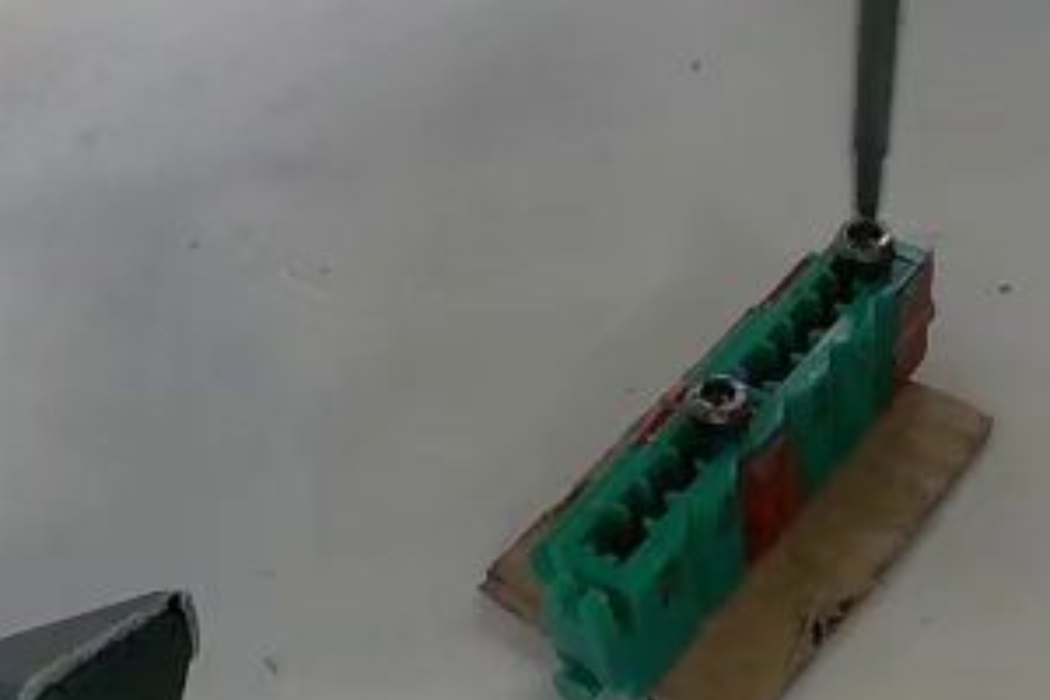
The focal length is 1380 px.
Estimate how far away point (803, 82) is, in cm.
16.3
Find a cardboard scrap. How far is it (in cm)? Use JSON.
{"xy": [911, 460], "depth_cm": 12.6}
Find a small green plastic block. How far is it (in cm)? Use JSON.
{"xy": [691, 502], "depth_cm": 10.8}
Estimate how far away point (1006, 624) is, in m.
0.116
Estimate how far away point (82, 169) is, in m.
0.174
